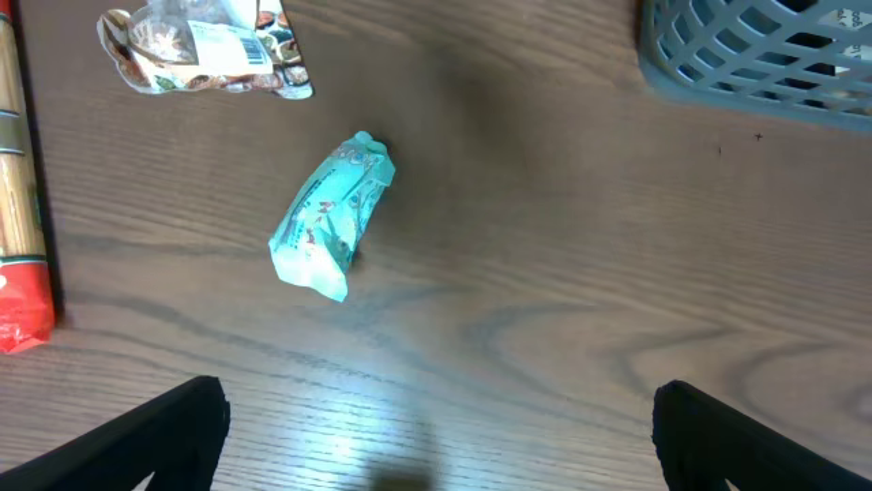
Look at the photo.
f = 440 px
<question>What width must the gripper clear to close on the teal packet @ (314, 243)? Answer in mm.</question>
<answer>~53 mm</answer>
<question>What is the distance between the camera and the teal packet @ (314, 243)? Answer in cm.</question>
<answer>~27.8 cm</answer>
